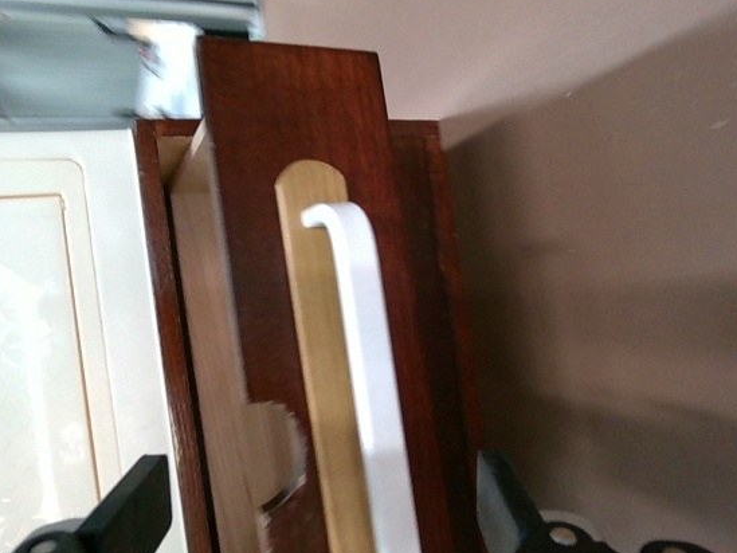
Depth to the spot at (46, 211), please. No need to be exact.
27 cm
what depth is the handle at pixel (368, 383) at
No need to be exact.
17 cm
